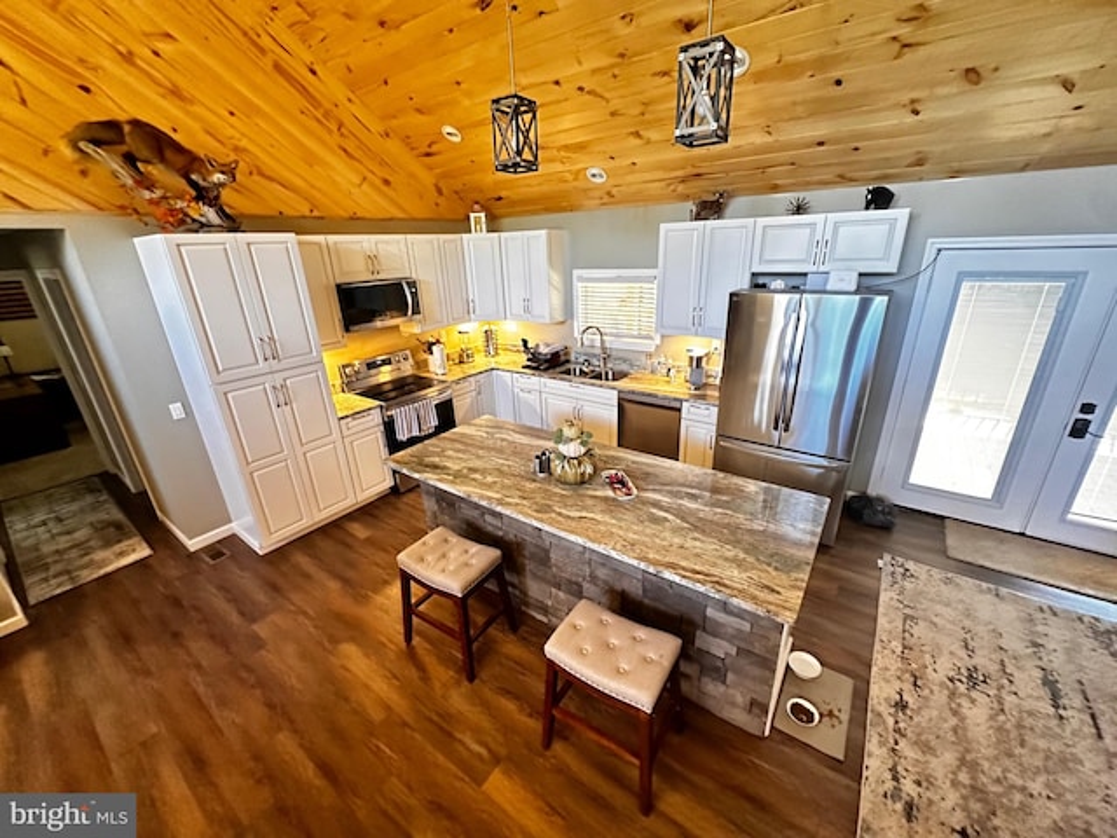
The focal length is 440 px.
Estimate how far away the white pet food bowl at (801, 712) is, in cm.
213.9
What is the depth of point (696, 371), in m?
3.916
